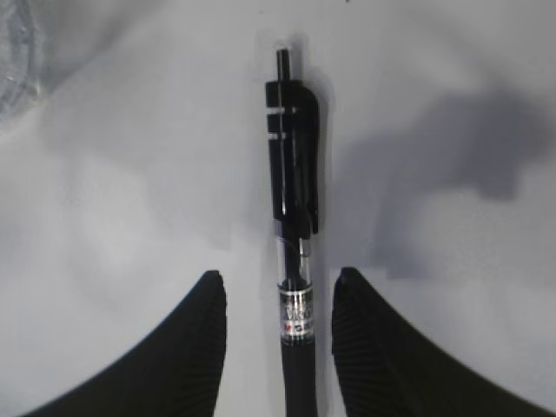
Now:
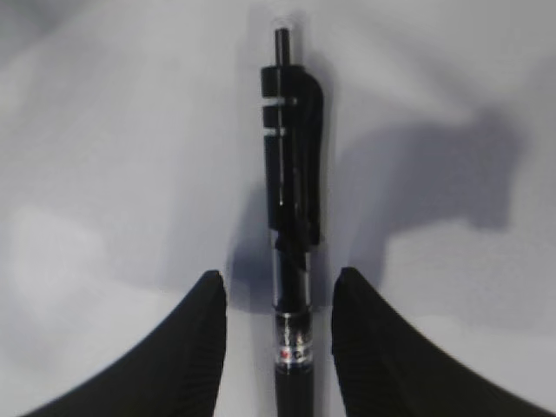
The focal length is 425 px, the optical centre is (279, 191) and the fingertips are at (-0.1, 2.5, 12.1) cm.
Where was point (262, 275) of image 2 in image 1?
[270, 256]
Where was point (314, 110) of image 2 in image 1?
[310, 118]
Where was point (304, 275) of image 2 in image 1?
[305, 260]
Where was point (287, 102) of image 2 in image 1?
[287, 111]
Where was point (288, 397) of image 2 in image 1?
[291, 364]
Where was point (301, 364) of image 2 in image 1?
[303, 336]
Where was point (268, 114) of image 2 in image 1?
[272, 121]
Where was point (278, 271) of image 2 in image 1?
[282, 256]
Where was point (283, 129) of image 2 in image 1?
[284, 133]
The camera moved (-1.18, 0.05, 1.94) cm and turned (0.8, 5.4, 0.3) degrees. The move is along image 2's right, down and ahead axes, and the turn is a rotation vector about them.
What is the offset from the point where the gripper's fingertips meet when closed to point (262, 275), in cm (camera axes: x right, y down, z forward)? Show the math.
Match in image 1: (270, 256)
Lens distortion: small
Corrected for the turn = (270, 256) rotated by (-0.8, -5.4, -0.3) degrees = (230, 263)
Shift in x = 230 - 262 = -32 px
Pixels from centre = 230 - 279 = -49 px
Depth = (focal length * move right - pixels from centre * move ahead) / shift = (425 * (-1.18) - (-49) * 1.94) / (-32) = (-501.5 - (-95.06)) / (-32) = -406.44 / (-32) = 12.7 cm
Right of the camera = (x - centre x) * depth / focal length = (262 - 279) * 12.7 / 425 = -0.5 cm
Down from the camera = (y - centre y) * depth / focal length = (275 - 191) * 12.7 / 425 = 2.5 cm
Offset = (right, down, depth) - fingertips = (-0.5, 2.5, 12.7) - (-0.1, 2.5, 12.1) = (-0.4, 0.0, 0.6) cm
Is that point where the fingertips would close? maybe
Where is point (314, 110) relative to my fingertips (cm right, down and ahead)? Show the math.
Match in image 1: (310, 118)
Lens distortion: small
Corrected for the turn = (310, 118) rotated by (-0.8, -5.4, -0.3) degrees = (269, 124)
Shift in x = 269 - 314 = -45 px
Pixels from centre = 269 - 279 = -10 px
Depth = (focal length * move right - pixels from centre * move ahead) / shift = (425 * (-1.18) - (-10) * 1.94) / (-45) = (-501.5 - (-19.4)) / (-45) = -482.1 / (-45) = 10.7 cm
Right of the camera = (x - centre x) * depth / focal length = (314 - 279) * 10.7 / 425 = 0.9 cm
Down from the camera = (y - centre y) * depth / focal length = (110 - 191) * 10.7 / 425 = -2.0 cm
Offset = (right, down, depth) - fingertips = (0.9, -2.0, 10.7) - (-0.1, 2.5, 12.1) = (1.0, -4.5, -1.4) cm
Is that point where the fingertips would close? no
